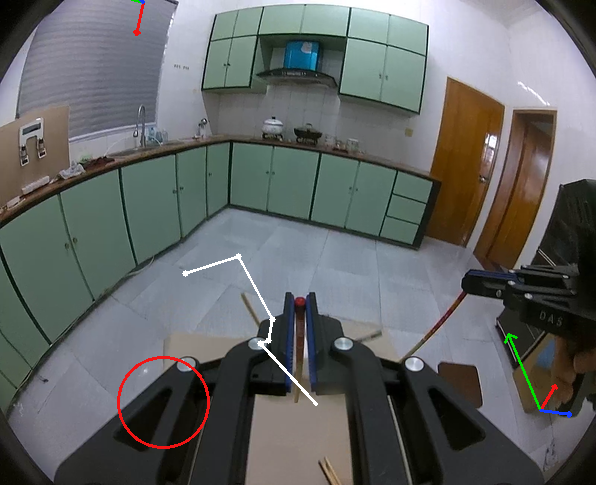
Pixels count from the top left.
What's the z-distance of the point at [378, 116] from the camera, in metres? Close to 2.19 m.
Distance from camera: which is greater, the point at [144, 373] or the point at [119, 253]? The more distant is the point at [119, 253].
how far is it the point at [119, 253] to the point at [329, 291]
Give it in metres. Close to 1.45 m.
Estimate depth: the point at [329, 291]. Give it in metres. That's 1.54 m.
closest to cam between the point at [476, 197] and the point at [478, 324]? The point at [478, 324] is nearer.
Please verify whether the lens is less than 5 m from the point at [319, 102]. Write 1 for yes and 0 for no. 1
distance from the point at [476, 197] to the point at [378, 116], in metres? 1.64 m or so.
